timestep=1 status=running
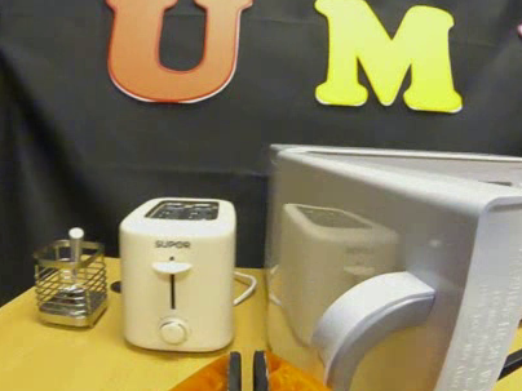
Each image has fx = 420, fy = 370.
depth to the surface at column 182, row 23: 83 cm.
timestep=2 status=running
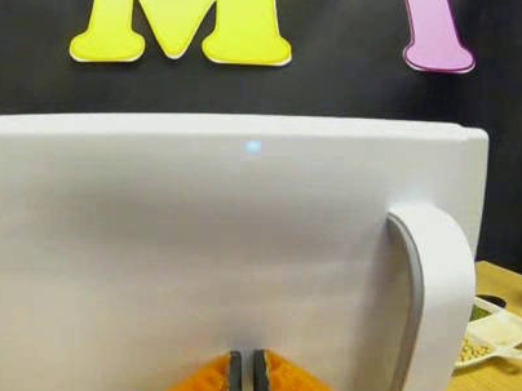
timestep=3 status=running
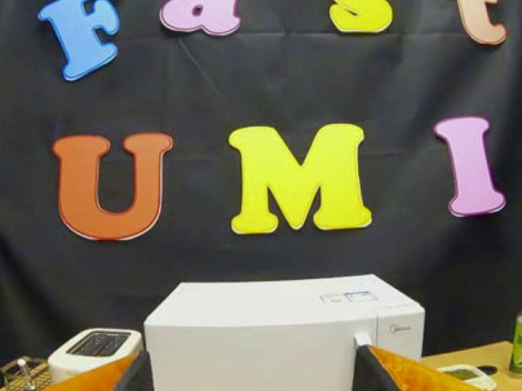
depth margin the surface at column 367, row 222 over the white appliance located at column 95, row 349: 39 cm.
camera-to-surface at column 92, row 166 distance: 102 cm.
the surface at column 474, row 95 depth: 102 cm.
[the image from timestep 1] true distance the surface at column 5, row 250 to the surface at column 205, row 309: 64 cm.
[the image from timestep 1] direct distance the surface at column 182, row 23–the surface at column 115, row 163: 38 cm.
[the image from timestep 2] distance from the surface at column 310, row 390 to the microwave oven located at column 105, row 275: 8 cm.
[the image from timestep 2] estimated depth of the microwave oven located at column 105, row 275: 13 cm.
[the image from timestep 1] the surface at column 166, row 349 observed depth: 43 cm.
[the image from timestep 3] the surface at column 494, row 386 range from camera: 62 cm.
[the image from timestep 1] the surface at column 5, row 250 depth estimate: 81 cm.
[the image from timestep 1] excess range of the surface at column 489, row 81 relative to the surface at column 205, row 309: 43 cm.
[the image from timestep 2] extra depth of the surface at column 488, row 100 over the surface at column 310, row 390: 64 cm.
